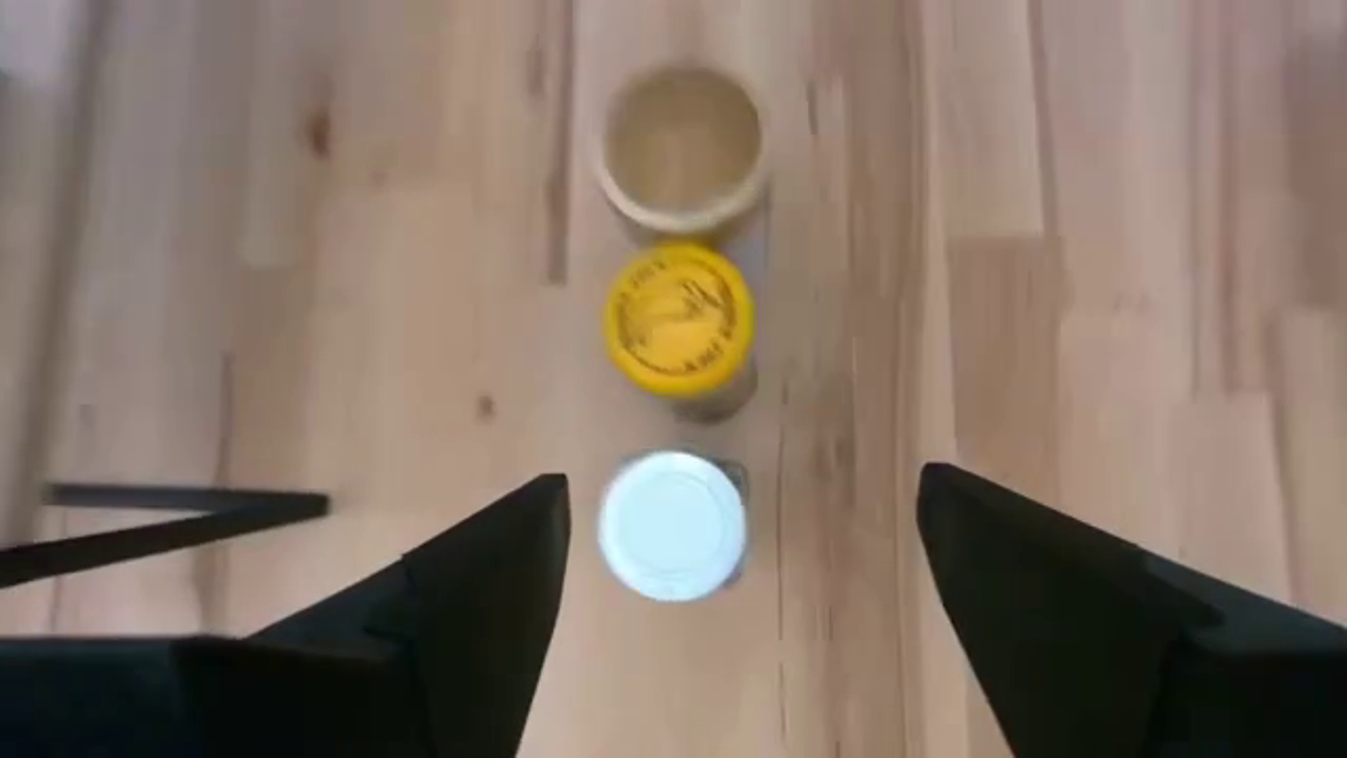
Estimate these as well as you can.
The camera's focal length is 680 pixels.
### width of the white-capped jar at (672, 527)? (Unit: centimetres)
Just about 5 centimetres.

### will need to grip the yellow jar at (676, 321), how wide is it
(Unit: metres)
It measures about 0.05 metres.

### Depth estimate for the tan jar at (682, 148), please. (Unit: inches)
9 inches.

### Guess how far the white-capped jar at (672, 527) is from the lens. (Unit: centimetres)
Somewhere near 21 centimetres.

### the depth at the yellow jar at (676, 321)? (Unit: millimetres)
Somewhere near 214 millimetres.

